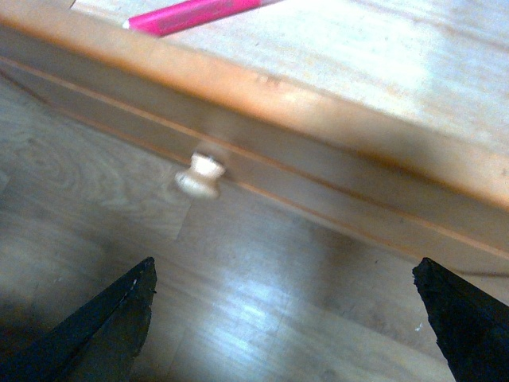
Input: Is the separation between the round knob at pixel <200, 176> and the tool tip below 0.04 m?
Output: no
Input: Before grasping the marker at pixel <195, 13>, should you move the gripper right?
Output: no
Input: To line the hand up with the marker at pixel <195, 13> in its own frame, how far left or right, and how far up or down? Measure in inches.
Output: 2.0 in left; 2.7 in up
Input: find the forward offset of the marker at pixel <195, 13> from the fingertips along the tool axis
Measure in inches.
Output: 6.8 in
